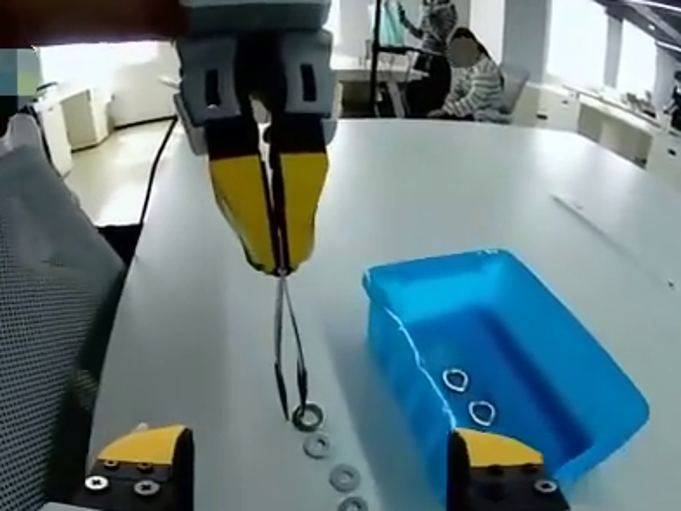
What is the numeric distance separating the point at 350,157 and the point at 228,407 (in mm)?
465

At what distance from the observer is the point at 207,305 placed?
0.910 feet

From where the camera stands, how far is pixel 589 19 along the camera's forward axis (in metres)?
3.464

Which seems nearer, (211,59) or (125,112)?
(211,59)

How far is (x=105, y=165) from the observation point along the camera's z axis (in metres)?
2.785

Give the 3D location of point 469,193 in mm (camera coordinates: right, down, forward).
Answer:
(179, -86, 483)

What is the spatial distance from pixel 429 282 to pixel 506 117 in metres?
2.355

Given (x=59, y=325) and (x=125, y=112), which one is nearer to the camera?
(x=59, y=325)

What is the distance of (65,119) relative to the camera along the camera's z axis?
2.938 meters

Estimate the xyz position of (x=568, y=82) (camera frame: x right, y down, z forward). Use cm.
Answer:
(312.9, -237.5, 390.1)

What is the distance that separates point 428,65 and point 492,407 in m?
2.531

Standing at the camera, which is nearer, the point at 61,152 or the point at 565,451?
the point at 565,451

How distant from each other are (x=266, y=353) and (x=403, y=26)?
2.015 metres

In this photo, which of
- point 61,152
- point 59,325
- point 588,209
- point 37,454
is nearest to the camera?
point 37,454

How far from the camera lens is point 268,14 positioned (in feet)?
0.470

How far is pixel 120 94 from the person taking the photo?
3.580 meters

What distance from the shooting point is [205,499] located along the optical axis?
0.149m

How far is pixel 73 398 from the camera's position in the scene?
0.651 feet

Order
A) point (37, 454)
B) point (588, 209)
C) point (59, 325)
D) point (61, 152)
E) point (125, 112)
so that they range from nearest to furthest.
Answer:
point (37, 454) → point (59, 325) → point (588, 209) → point (61, 152) → point (125, 112)

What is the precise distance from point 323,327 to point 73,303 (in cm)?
20.5

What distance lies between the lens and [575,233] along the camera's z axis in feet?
1.329

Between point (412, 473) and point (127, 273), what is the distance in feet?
1.006

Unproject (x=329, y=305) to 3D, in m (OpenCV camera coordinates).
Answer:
(-0.009, 0.039, 0.284)
